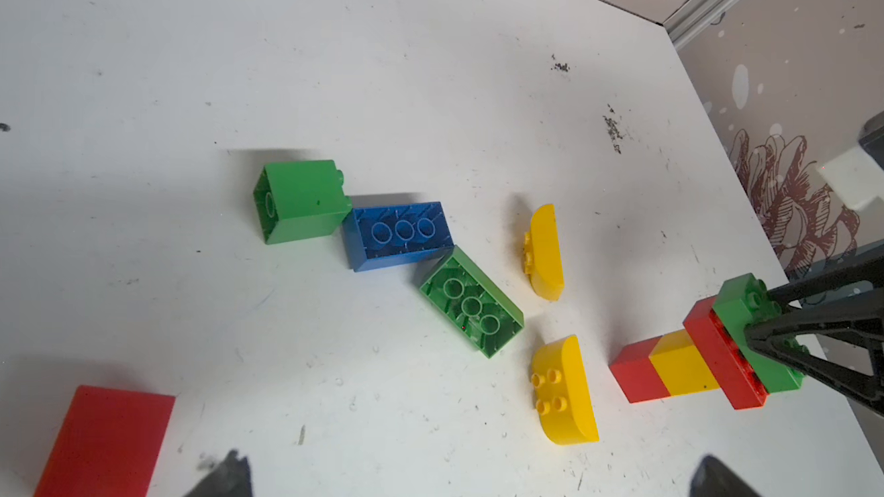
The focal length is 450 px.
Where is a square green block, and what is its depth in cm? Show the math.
Position in the image: (303, 204)
Endpoints: (255, 205), (343, 192)
Size in the image = √((343 − 255)² + (205 − 192)²) = 89 px
Actual size ≈ 4.8 cm
Depth = focal length × actual size / size in the image = 450 × 4.8 / 89 = 24.3 cm
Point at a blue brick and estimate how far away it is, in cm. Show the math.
Position in the image: (392, 235)
Endpoints: (344, 242), (447, 225)
Size in the image = √((447 − 344)² + (242 − 225)²) = 104 px
Actual size ≈ 6.9 cm
Depth = focal length × actual size / size in the image = 450 × 6.9 / 104 = 29.9 cm
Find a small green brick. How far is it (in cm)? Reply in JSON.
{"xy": [746, 307], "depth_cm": 28.3}
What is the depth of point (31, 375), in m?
0.179
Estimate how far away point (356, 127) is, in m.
0.319
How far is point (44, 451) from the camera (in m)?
0.173
